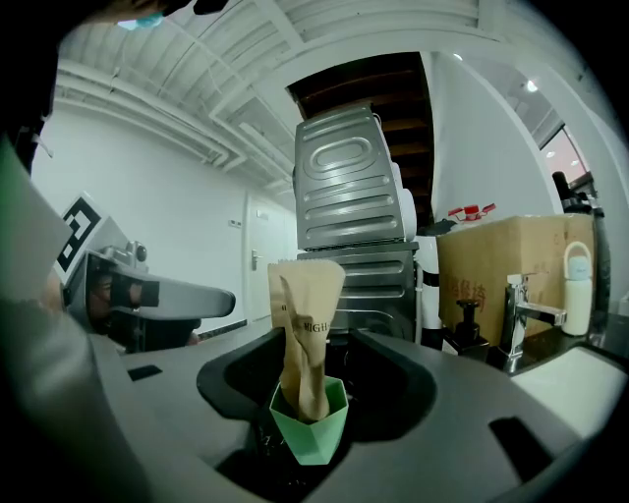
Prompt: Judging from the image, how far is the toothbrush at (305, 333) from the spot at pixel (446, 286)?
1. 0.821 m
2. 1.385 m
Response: 1

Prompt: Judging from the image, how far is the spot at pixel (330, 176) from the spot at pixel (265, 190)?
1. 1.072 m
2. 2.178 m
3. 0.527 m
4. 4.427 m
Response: 2

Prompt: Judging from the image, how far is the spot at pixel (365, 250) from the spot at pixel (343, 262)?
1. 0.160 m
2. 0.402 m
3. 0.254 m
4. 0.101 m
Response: 4

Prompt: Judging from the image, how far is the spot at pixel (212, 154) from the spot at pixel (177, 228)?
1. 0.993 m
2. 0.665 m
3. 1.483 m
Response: 1

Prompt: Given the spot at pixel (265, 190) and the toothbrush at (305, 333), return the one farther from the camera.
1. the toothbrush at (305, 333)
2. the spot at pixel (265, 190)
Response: 2

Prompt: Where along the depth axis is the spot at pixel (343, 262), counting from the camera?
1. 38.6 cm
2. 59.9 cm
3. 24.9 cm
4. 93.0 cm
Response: 2

